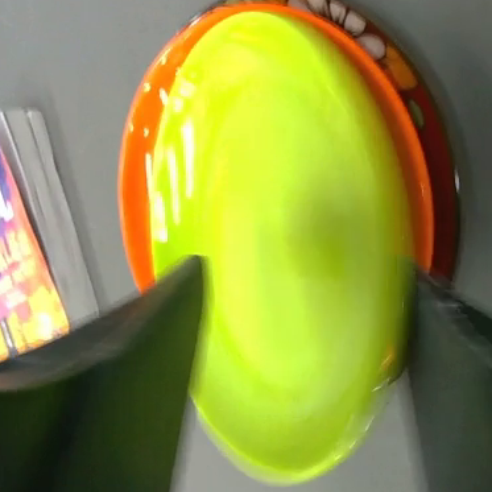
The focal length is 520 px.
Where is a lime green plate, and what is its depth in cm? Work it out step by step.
Pixel: (276, 174)
Edge pixels: (277, 16), (286, 482)
Size in the image = sqrt((286 - 277)^2 + (482 - 16)^2) = 466 px
Physical size: about 14.1 cm
Depth = focal length * physical size / size in the image = 520 * 14.1 / 466 = 15.7 cm
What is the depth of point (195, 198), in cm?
18.3
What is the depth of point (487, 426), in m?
0.07
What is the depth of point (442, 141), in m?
0.15
